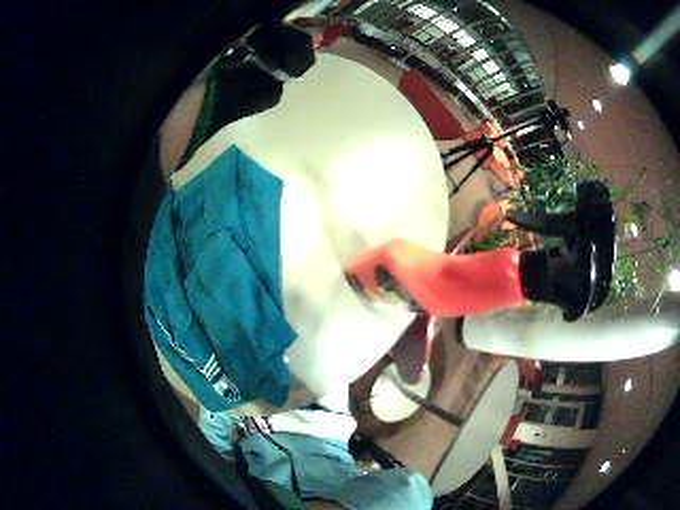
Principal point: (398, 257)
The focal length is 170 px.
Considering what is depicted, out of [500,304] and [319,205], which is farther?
[319,205]

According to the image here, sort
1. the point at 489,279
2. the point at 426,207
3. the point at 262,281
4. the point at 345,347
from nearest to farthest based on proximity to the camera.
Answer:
1. the point at 489,279
2. the point at 262,281
3. the point at 345,347
4. the point at 426,207

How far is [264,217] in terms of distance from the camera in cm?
18.1

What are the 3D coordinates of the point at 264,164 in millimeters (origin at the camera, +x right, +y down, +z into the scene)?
(-210, -145, 192)

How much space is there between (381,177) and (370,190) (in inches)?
1.79

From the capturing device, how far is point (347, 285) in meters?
0.252

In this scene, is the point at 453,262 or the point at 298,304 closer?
the point at 453,262

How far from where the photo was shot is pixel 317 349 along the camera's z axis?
0.205m

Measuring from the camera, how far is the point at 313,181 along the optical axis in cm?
24.1

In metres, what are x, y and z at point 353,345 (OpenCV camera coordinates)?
(-0.068, 0.133, 0.237)

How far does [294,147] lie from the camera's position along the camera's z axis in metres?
0.223

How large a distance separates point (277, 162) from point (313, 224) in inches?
4.94

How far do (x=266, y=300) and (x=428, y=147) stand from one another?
533 mm

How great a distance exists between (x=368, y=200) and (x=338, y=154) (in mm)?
110

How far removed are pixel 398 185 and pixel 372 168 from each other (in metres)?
0.066

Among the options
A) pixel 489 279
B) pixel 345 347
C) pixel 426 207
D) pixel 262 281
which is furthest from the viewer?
pixel 426 207

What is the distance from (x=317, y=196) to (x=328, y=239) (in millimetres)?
71

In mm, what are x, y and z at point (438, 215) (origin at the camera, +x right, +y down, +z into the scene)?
(99, -102, 415)

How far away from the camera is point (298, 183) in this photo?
0.743ft

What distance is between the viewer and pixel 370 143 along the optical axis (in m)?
0.325

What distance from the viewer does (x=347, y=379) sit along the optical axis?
0.216 metres

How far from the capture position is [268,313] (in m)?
0.149

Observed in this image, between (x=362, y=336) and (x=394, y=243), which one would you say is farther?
(x=362, y=336)
